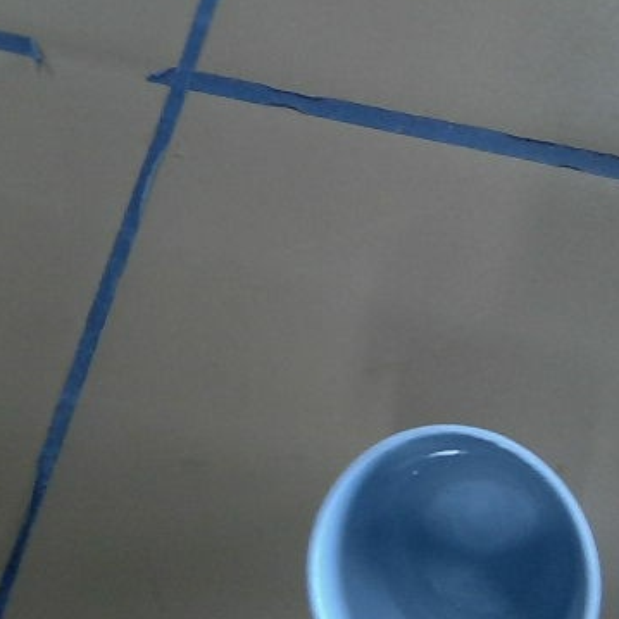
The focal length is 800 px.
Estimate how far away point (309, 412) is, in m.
0.336
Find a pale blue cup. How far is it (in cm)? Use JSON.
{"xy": [456, 564], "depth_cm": 30.0}
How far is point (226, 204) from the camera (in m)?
0.363
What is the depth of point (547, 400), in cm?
31.6
